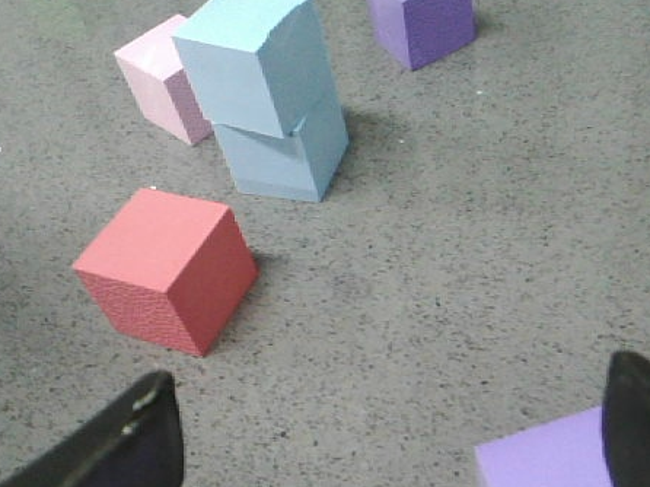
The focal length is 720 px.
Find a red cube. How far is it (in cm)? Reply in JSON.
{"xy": [171, 269], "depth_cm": 36.3}
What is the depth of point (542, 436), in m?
0.276
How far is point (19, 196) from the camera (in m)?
0.512
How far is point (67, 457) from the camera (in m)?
0.087
